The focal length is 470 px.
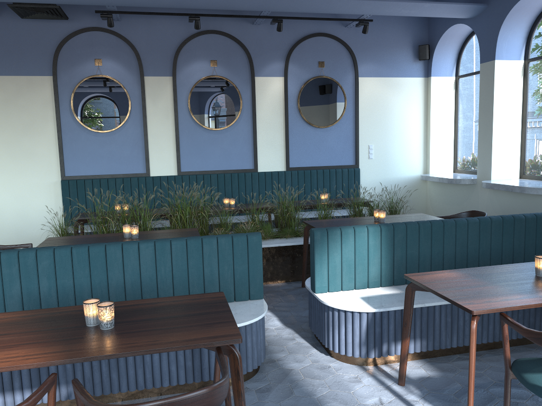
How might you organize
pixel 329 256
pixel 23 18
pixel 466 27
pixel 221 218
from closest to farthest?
1. pixel 329 256
2. pixel 221 218
3. pixel 23 18
4. pixel 466 27

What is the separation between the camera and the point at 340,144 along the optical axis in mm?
7999

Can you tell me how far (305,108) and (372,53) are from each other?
1.51 metres

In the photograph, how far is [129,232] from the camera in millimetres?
4481

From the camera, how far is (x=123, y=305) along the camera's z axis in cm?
255

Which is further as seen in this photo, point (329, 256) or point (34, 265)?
point (329, 256)

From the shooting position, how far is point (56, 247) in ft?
10.4

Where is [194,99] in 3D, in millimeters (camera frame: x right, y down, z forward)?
(-1200, -1632, 7364)

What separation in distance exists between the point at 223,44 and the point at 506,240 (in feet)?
17.1

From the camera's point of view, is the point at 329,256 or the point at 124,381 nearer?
the point at 124,381

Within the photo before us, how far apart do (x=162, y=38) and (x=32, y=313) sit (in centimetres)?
564

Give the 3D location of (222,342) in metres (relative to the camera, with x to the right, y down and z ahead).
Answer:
(-0.21, 0.61, 2.06)

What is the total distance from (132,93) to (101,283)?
4602mm

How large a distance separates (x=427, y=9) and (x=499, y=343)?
481 cm

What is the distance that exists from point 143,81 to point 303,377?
5.42 meters

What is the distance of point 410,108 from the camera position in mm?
8205

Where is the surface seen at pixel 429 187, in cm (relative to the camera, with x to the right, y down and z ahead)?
(282, -27, 834)

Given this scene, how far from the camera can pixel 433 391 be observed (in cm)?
301

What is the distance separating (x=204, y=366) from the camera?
3047 mm

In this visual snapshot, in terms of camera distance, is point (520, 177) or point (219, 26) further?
point (219, 26)

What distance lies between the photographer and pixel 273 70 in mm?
7598

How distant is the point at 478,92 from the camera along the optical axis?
768cm

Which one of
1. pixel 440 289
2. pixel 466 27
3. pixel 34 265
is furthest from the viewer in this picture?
pixel 466 27
